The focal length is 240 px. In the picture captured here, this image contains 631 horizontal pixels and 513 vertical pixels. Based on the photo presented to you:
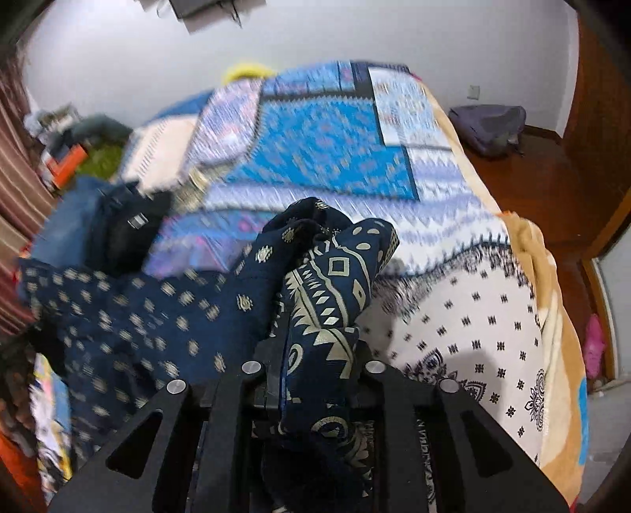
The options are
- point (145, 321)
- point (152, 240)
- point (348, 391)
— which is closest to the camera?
point (348, 391)

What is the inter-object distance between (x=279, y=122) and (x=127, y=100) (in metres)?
1.40

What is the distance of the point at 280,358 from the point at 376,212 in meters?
0.21

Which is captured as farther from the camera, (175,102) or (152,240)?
(175,102)

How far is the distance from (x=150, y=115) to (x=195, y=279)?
5.101 feet

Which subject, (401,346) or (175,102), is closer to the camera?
(401,346)

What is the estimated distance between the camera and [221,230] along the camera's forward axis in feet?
0.82

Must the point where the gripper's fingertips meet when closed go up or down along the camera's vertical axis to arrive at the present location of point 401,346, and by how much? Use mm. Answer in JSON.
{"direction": "down", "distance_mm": 24}

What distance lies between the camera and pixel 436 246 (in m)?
0.22

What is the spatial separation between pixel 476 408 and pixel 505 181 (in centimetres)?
125.8

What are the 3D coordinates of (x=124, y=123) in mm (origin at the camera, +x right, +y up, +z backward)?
(-1213, 911, -1071)

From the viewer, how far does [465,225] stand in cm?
20.4

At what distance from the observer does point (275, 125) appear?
395 millimetres

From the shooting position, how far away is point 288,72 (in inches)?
16.56

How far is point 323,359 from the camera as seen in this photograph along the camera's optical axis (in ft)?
0.26

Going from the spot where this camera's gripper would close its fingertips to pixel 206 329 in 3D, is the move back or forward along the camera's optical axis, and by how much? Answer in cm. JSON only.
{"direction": "forward", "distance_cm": 2.4}

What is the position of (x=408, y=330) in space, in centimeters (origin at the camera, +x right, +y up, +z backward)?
(7.3, -5.1, -16.3)

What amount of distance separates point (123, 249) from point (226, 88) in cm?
50.0

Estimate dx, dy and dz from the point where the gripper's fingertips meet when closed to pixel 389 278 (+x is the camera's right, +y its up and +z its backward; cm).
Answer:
(7.2, 2.1, -8.3)

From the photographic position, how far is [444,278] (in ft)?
0.57

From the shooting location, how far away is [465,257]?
17.3 centimetres

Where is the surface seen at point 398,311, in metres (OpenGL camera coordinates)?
(0.073, -0.040, -0.186)

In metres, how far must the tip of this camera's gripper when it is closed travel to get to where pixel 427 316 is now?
0.09

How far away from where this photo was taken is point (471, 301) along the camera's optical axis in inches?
5.63

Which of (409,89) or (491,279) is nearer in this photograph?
(491,279)

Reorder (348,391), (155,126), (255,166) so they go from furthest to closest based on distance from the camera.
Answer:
1. (155,126)
2. (255,166)
3. (348,391)

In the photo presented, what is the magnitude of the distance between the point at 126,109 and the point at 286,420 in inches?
70.13
